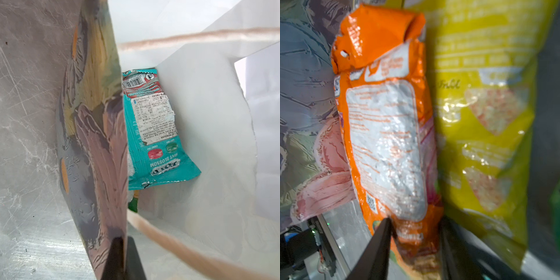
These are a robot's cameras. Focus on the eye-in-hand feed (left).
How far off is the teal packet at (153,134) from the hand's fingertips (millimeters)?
The separation between the fingertips and the teal packet at (153,134) measures 177 millimeters.
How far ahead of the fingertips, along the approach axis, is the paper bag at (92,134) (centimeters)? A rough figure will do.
The forward distance from the fingertips along the gripper's axis to the paper bag at (92,134) is 3 centimeters.
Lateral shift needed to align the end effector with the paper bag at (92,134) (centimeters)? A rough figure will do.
The lateral move that lines the hand up with the paper bag at (92,134) is 2 centimeters to the left.
